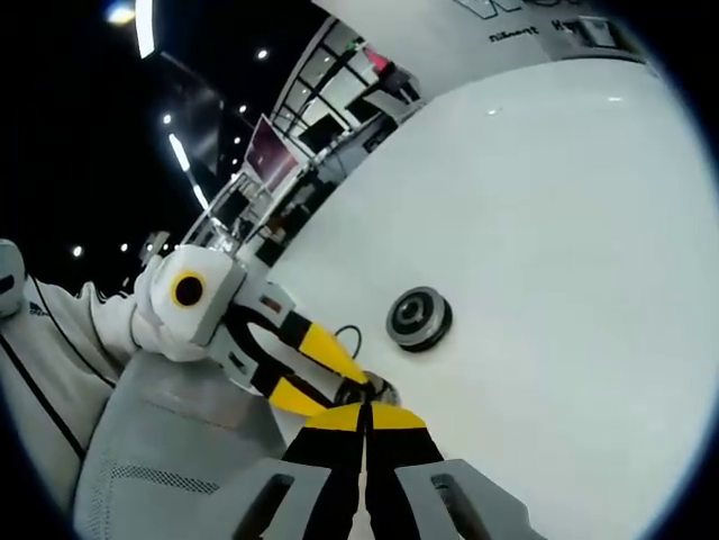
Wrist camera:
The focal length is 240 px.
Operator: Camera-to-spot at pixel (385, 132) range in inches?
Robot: Close to 72.6 inches.
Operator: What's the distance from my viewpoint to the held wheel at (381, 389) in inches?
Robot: I'd say 5.0 inches.
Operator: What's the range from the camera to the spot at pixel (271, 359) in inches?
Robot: Looks like 6.5 inches.
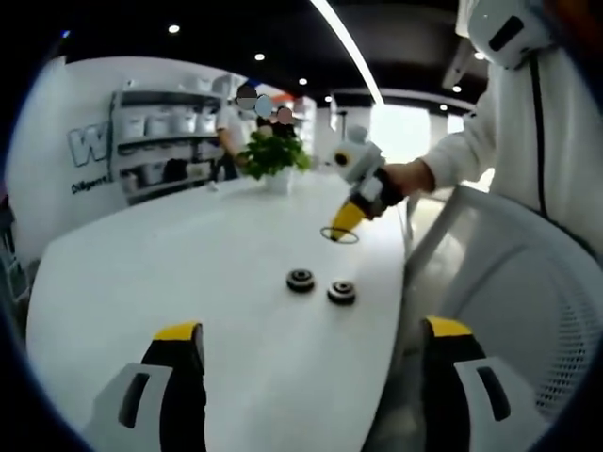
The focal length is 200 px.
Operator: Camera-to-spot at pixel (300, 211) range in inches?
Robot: Close to 26.5 inches.
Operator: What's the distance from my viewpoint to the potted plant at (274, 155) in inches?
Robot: I'd say 33.4 inches.
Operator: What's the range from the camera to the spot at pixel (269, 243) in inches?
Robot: Looks like 17.2 inches.
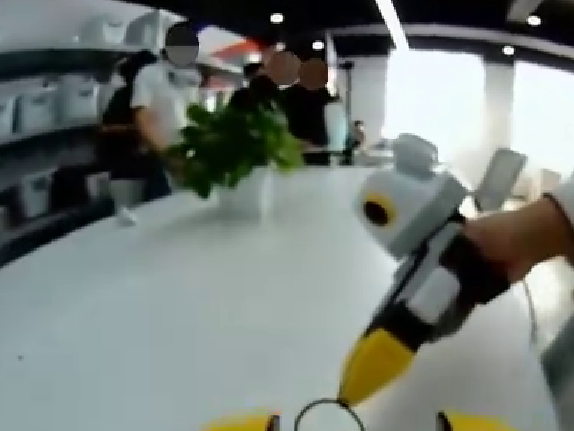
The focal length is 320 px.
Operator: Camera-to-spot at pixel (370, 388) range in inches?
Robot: Close to 6.0 inches.
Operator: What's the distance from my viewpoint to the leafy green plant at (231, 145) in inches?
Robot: I'd say 29.2 inches.
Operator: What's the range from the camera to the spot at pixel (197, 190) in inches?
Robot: Looks like 31.3 inches.
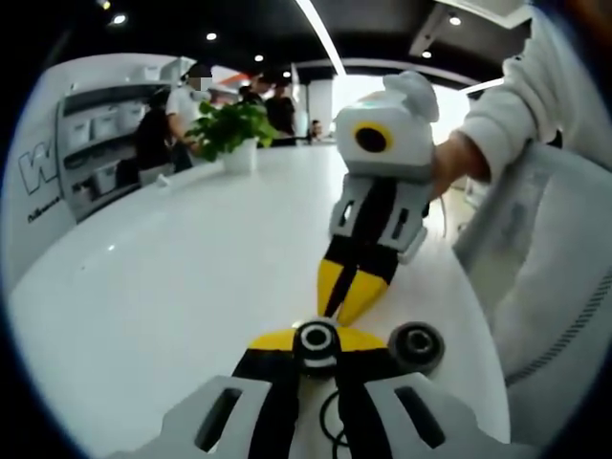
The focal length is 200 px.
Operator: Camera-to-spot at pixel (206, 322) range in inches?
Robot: Close to 5.7 inches.
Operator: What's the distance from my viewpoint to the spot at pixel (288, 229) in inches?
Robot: I'd say 11.5 inches.
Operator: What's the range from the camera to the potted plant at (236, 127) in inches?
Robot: Looks like 23.5 inches.
